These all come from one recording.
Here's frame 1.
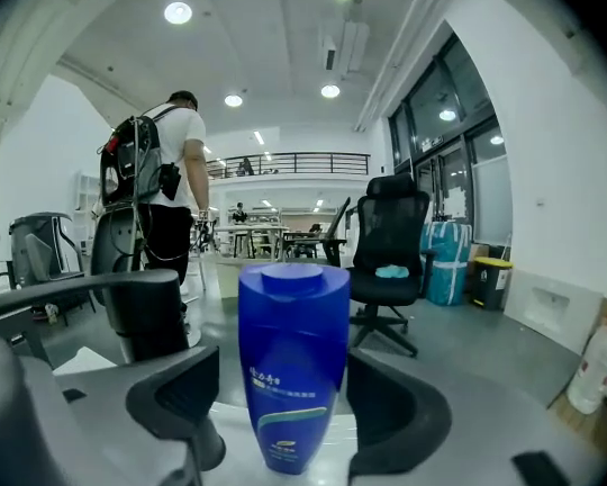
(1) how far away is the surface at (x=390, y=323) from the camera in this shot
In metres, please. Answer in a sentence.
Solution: It's roughly 1.02 meters from the lens.
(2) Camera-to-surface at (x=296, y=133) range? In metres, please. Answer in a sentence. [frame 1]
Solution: The depth is 5.46 meters.
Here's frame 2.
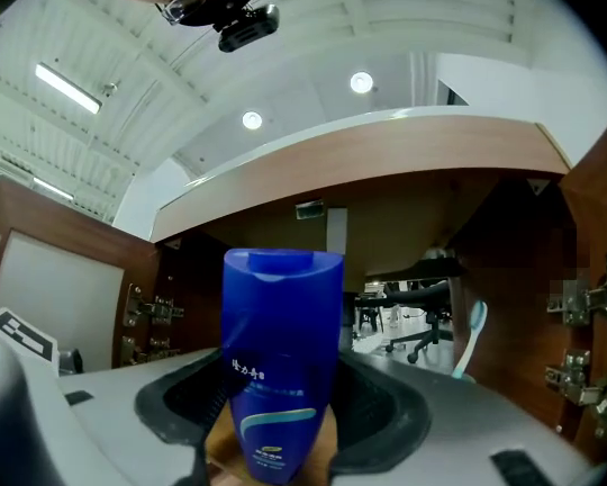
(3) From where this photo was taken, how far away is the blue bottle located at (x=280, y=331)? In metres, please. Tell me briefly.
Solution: Depth: 0.05 meters.
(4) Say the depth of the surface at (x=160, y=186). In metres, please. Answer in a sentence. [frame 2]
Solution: The depth is 2.63 meters.
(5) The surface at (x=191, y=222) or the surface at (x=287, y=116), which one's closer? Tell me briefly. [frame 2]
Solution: The surface at (x=191, y=222), by the look of it.
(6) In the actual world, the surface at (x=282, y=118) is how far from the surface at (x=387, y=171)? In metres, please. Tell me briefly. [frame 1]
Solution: Around 3.78 meters, point to point.
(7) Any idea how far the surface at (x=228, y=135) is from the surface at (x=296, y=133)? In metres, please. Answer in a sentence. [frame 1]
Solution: That's roughly 2.45 meters.
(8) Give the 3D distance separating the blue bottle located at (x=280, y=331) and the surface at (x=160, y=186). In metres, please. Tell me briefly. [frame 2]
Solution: About 3.97 meters.
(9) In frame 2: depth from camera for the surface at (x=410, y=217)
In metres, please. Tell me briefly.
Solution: Somewhere near 0.20 meters.
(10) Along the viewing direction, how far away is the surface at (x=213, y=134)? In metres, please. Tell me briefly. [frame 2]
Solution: Roughly 4.60 meters.
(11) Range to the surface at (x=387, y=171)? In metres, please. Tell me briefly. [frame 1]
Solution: Somewhere near 4.60 meters.
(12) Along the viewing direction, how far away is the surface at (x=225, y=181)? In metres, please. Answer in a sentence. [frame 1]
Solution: It's about 5.36 meters away.
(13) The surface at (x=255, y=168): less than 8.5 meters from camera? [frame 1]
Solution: yes
